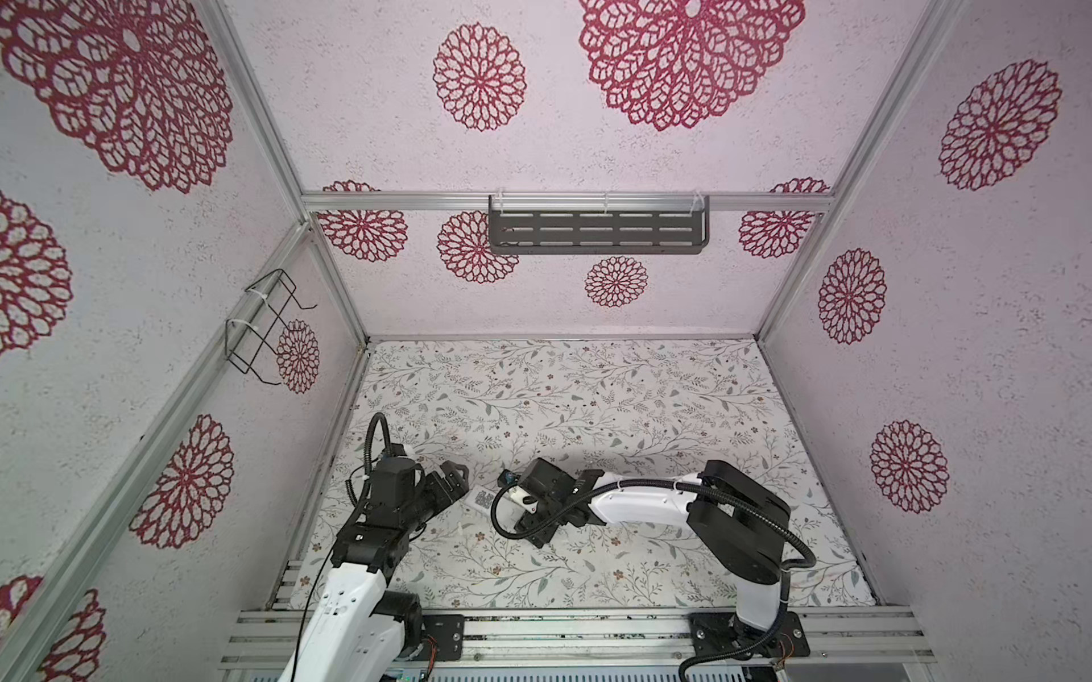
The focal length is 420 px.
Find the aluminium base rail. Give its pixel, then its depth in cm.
(579, 639), 76.4 cm
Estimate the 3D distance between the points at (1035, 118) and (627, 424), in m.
0.815
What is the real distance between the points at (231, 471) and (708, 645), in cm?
90.3
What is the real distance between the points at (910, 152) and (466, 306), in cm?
101.5
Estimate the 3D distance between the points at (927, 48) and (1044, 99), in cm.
24.3
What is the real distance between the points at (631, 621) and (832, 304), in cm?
84.0
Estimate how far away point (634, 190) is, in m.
0.946
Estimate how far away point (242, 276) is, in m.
0.787
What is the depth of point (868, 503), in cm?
88.5
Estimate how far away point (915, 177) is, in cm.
77.5
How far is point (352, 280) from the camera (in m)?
1.119
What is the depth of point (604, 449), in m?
1.004
